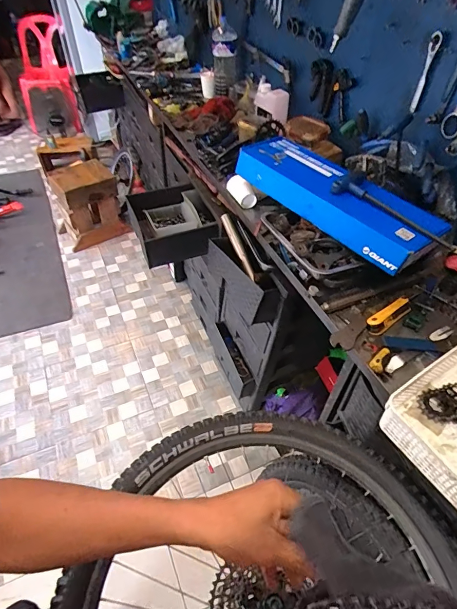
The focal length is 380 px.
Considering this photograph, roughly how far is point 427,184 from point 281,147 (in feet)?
1.257

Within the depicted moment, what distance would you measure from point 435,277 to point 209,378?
105.4cm

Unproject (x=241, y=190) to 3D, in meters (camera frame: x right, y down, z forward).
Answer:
(0.041, -0.358, 1.185)

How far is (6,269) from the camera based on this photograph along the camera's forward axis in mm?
2076

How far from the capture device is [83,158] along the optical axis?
8.182 ft

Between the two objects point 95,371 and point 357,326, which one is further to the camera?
point 95,371

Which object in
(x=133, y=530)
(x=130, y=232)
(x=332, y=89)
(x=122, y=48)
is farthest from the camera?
(x=130, y=232)

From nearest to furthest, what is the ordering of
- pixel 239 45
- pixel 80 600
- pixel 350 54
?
1. pixel 80 600
2. pixel 350 54
3. pixel 239 45

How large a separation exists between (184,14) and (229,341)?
164.4cm

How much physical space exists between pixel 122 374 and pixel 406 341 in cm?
127.1

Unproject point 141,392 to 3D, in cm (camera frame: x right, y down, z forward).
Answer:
(-37.6, 37.8, 163.2)

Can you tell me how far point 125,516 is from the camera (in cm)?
36.5

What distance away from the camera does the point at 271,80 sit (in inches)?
54.16

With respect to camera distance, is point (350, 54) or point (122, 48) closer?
point (350, 54)

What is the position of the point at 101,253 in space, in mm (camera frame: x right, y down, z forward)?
(-750, -300, 2241)

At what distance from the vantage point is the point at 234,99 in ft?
5.149

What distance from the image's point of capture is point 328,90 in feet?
3.864

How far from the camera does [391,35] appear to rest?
0.967 m

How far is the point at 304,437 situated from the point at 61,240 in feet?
6.362

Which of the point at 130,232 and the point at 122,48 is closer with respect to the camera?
the point at 122,48

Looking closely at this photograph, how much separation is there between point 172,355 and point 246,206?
87.6 centimetres

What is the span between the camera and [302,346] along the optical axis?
1.257m

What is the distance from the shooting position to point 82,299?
1.981 m
